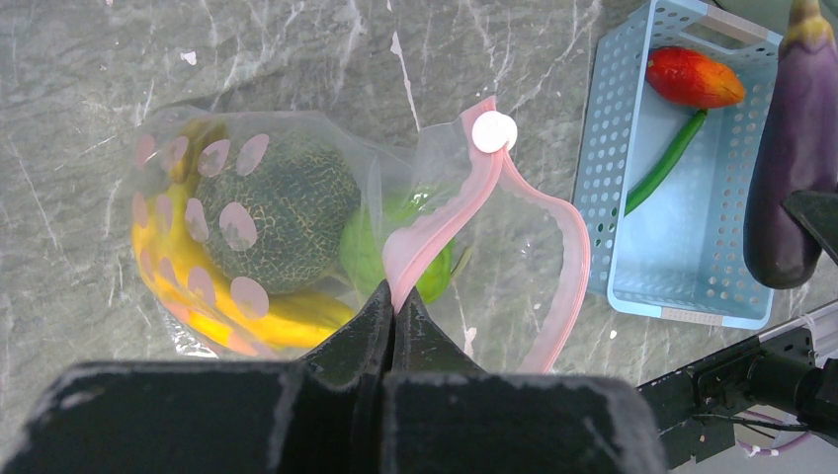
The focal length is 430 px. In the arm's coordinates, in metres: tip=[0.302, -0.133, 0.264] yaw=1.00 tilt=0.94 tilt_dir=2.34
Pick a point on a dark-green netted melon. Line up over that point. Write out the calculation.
Dark-green netted melon: pixel (297, 195)
Going straight down, the gripper lands at: (327, 260)
Error right in the picture ≈ -0.031 m
Error up in the picture ≈ 0.045 m
Picture right, in the arm's axes = (cos(yaw), sin(yaw)) = (cos(1.00), sin(1.00)) = (0.540, 0.841)
Picture up, in the arm's axes = (-sin(yaw), cos(yaw)) = (-0.841, 0.540)
Move = error right × picture right + error up × picture up = -0.031 × (0.540, 0.841) + 0.045 × (-0.841, 0.540) = (-0.055, -0.002) m
Target = tip + move = (0.302, -0.133) + (-0.055, -0.002) = (0.247, -0.135) m
Distance to move = √((-0.055)² + (-0.002)²) = 0.055 m
Lined up to begin with (within 0.02 m)? 0.055 ≥ 0.02, so no
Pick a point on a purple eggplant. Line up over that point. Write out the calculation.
Purple eggplant: pixel (796, 165)
Going straight down, the gripper lands at: (327, 260)
Error right in the picture ≈ 0.291 m
Error up in the picture ≈ 0.074 m
Picture right, in the arm's axes = (cos(yaw), sin(yaw)) = (cos(1.00), sin(1.00)) = (0.540, 0.841)
Picture up, in the arm's axes = (-sin(yaw), cos(yaw)) = (-0.841, 0.540)
Move = error right × picture right + error up × picture up = 0.291 × (0.540, 0.841) + 0.074 × (-0.841, 0.540) = (0.095, 0.285) m
Target = tip + move = (0.302, -0.133) + (0.095, 0.285) = (0.397, 0.152) m
Distance to move = √(0.095² + 0.285²) = 0.300 m
Lined up to begin with (within 0.02 m)? 0.300 ≥ 0.02, so no
